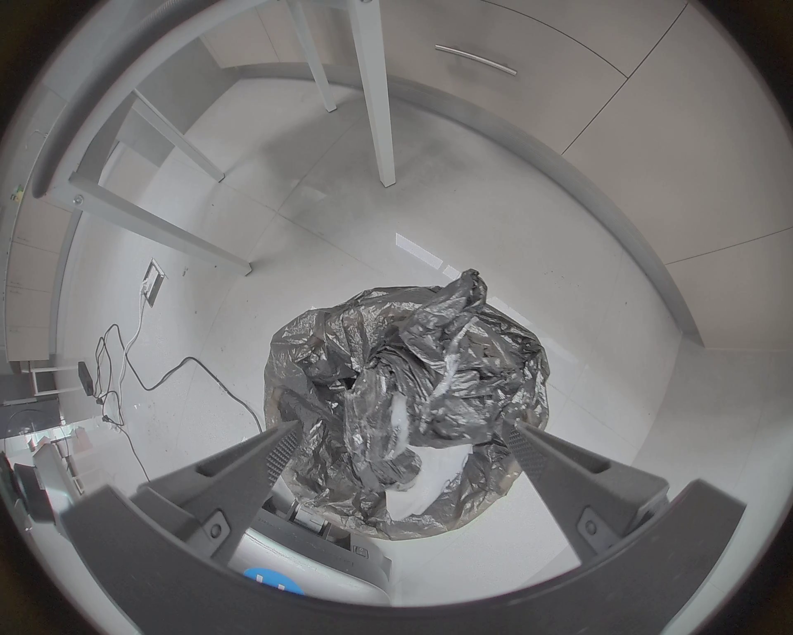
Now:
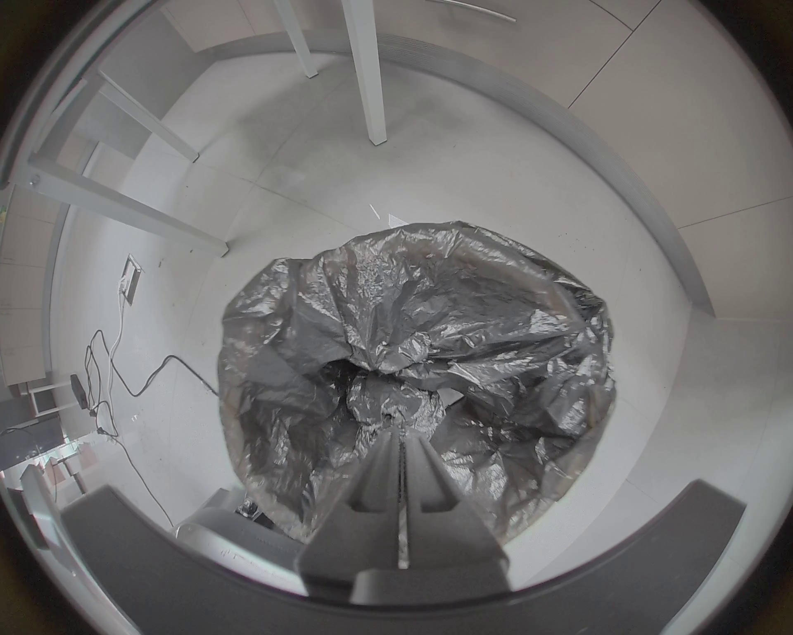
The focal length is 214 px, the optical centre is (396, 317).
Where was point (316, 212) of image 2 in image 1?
[331, 245]
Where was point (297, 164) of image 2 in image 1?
[316, 198]
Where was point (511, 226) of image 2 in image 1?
[501, 265]
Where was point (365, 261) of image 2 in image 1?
[368, 320]
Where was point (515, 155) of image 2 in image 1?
[511, 198]
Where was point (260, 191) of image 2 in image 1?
[282, 220]
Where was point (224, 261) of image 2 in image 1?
[247, 279]
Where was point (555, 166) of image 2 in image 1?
[548, 207]
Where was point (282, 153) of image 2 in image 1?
[302, 186]
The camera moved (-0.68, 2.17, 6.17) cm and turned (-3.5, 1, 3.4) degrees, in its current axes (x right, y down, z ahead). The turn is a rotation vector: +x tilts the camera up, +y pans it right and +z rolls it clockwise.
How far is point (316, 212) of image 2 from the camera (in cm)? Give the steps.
Same point in image 1: (331, 245)
Lens distortion: too large to triangulate
Estimated depth ≈ 34.3 cm
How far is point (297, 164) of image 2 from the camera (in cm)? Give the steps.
Same point in image 1: (316, 198)
Lens distortion: too large to triangulate
Estimated depth ≈ 34.1 cm
